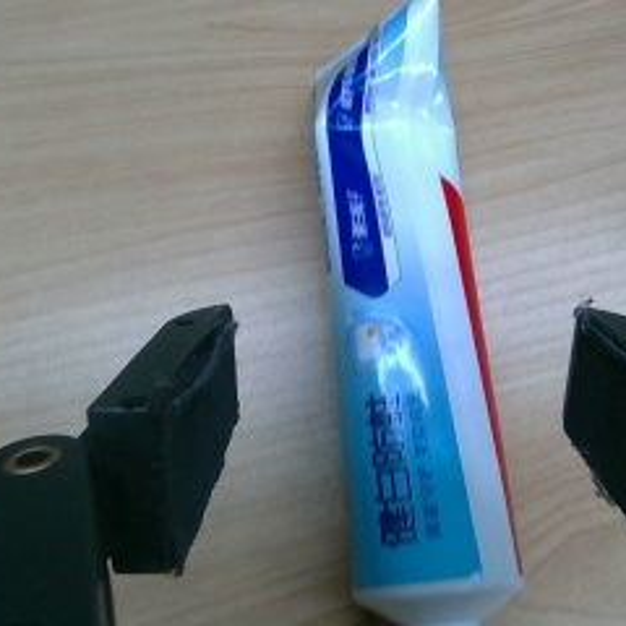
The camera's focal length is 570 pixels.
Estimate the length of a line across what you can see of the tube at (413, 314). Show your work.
True size ≈ 3.8 cm
Endpoints: (335, 322), (480, 309)
Apparent size = √((480 - 335)² + (322 - 309)²) = 146 px
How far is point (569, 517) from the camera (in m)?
0.151
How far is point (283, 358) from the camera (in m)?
0.166
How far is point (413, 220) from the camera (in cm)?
15.2
